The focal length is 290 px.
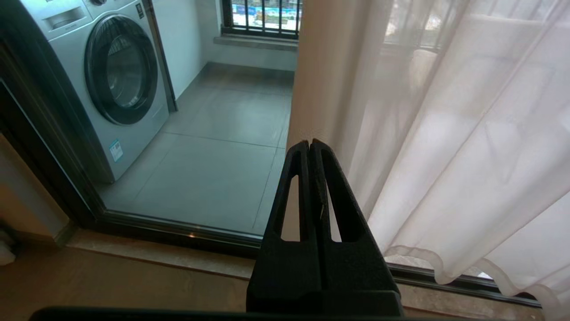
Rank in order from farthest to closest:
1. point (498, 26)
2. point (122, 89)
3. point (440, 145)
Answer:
point (122, 89)
point (440, 145)
point (498, 26)

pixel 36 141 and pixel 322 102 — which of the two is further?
pixel 36 141

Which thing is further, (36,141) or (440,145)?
(36,141)

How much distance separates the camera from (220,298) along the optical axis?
1058 mm

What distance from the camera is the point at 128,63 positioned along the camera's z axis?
50.31 inches

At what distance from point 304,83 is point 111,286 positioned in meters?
1.082

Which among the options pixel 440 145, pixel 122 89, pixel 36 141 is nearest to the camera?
pixel 440 145

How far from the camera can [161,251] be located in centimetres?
118.1

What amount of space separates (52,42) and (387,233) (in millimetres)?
1240

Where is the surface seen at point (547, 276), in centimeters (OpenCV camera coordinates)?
(84.1, 35.8, 90.8)

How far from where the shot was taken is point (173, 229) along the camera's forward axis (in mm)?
1209

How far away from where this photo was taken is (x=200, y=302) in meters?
1.040

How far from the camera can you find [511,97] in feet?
1.811

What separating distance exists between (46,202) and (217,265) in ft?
2.194

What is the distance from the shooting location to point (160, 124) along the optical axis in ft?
5.230

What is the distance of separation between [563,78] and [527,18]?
14.7cm

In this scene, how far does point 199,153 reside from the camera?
151.3cm

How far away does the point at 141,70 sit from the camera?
1.365 m

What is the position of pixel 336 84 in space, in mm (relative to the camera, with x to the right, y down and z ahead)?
(85, -130, 471)

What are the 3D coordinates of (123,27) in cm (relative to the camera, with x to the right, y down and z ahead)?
(-68.6, -58.0, 121.4)

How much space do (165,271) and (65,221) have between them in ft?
1.488

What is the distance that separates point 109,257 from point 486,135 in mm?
1339

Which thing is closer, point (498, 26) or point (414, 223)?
point (498, 26)
